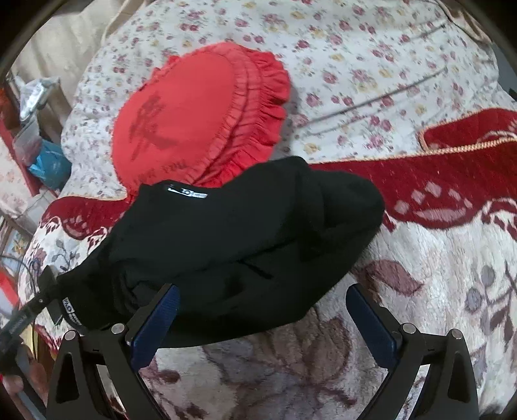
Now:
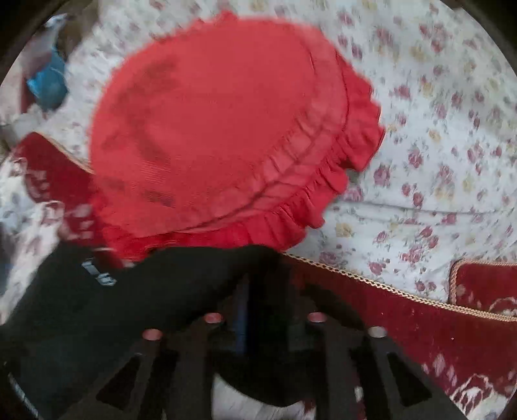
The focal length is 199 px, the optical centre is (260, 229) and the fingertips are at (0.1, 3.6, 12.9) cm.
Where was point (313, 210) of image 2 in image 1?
[270, 134]
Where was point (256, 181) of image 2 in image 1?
[226, 129]
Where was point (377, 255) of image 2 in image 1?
[344, 153]
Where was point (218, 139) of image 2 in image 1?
[198, 119]
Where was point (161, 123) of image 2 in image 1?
[165, 127]
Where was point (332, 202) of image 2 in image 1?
[290, 132]
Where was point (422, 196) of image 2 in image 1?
[349, 97]
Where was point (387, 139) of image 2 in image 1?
[303, 77]
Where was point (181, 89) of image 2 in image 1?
[168, 106]
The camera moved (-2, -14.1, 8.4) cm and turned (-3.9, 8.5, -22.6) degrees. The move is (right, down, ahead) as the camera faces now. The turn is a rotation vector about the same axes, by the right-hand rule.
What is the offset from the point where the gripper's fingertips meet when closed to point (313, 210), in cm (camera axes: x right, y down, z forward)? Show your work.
Match in image 1: (270, 134)
Lens distortion: too large to triangulate
Estimated depth ≈ 19.9 cm
Right of the camera ≈ 5.5 cm
Down from the camera ≈ -1.9 cm
From the fingertips = (right, down, depth) − fingertips = (5.5, -1.9, 19.9) − (0.1, 3.6, 12.9) = (5.4, -5.5, 7.0) cm
Between the fingers? no
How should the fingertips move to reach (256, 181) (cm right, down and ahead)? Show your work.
Match in image 1: (226, 129)
Lens distortion: too large to triangulate
Estimated depth ≈ 16.6 cm
Right of the camera = (x − centre x) × depth / focal length = (256 − 260) × 16.6 / 199 = -0.3 cm
Down from the camera = (y − centre y) × depth / focal length = (181 − 229) × 16.6 / 199 = -4.0 cm
From the fingertips = (right, down, depth) − fingertips = (-0.3, -4.0, 16.6) − (0.1, 3.6, 12.9) = (-0.4, -7.6, 3.7) cm
Between the fingers? no
